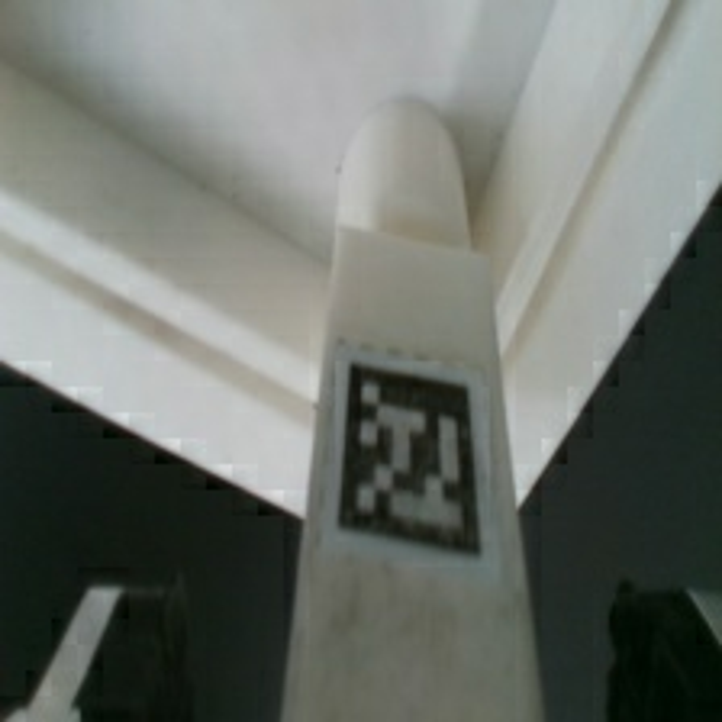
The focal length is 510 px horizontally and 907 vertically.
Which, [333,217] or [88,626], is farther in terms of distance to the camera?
[333,217]

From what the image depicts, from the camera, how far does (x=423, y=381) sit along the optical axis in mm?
87

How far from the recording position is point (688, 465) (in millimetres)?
179

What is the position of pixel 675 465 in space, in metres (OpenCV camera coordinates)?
(0.108, 0.022, 0.179)

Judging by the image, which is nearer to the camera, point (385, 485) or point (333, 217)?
point (385, 485)

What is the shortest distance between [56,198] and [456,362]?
0.091m

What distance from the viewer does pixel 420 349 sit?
0.294 feet

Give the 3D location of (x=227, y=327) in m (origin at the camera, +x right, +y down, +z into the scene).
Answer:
(-0.033, -0.004, 0.123)

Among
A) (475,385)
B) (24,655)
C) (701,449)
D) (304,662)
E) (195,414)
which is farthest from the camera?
(24,655)

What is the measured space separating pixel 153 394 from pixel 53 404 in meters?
0.062

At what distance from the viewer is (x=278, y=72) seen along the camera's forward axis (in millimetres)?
125

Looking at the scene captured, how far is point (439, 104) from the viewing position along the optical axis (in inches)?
5.04

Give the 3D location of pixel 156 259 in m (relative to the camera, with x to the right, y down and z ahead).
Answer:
(-0.049, -0.013, 0.120)

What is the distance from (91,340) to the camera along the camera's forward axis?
126 mm

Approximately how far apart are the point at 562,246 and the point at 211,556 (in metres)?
0.148

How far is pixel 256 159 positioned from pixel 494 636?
0.312 feet

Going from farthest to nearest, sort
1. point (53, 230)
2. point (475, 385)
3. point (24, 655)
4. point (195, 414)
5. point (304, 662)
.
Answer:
point (24, 655) → point (195, 414) → point (53, 230) → point (475, 385) → point (304, 662)

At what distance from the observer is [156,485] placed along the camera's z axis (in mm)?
185

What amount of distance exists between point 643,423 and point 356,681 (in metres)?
0.142

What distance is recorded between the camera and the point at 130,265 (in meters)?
0.116

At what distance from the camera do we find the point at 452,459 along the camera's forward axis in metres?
0.080

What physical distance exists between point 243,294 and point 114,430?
0.078m

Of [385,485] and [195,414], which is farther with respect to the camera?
[195,414]
